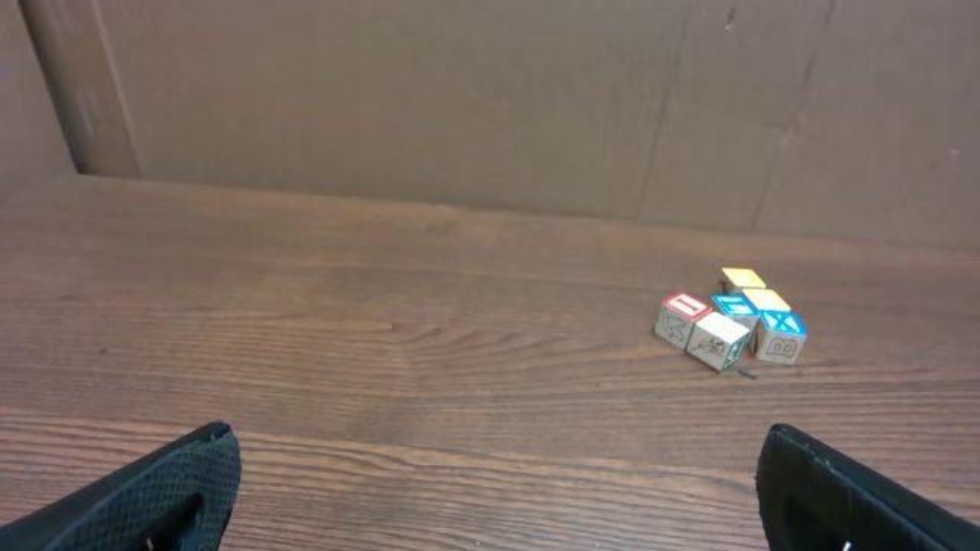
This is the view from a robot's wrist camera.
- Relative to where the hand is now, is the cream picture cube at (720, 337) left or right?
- right
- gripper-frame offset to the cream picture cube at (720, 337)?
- right: 0.171 m; down: 0.132 m; forward: 0.243 m
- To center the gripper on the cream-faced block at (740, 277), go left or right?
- right
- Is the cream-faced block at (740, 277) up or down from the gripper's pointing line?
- down
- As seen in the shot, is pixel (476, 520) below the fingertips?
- yes
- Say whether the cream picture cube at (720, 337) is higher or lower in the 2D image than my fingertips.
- higher
